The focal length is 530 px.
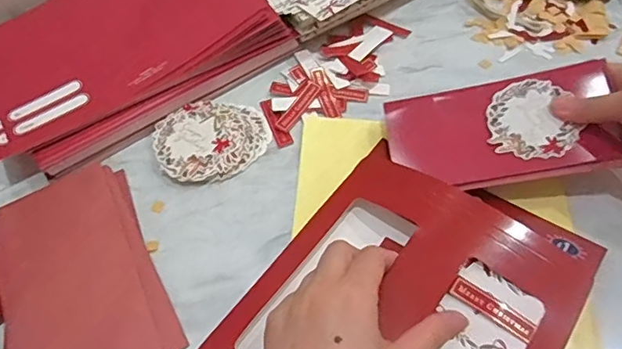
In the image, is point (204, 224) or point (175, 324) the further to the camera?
point (204, 224)

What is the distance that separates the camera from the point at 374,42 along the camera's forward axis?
0.539m

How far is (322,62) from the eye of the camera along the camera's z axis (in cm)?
52.0

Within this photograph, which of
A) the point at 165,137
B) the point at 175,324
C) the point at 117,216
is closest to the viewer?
the point at 175,324

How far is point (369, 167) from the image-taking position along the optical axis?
43.8 cm

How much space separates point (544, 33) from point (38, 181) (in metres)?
0.502

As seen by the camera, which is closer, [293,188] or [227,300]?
[227,300]

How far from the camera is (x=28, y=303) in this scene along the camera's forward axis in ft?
1.309

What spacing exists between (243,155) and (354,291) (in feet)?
0.613

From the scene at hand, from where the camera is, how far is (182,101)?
1.625 feet

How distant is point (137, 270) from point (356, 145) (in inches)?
8.17

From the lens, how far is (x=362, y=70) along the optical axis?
506 mm

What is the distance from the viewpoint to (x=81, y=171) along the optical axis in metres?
0.463

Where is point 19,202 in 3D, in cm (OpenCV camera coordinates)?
(-24.9, 2.3, 45.7)

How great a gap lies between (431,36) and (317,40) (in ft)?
0.381

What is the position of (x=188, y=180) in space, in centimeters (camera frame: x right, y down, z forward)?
(-10.5, 0.5, 45.5)

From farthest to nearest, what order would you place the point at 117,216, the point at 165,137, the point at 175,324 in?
the point at 165,137, the point at 117,216, the point at 175,324

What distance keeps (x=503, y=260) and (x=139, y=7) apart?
0.400 meters

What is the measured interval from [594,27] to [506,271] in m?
0.296

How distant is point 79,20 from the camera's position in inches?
20.49

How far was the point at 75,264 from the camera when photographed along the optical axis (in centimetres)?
41.6

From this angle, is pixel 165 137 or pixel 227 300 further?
pixel 165 137

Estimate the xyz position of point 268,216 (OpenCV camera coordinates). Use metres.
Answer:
(-0.035, 0.034, 0.439)
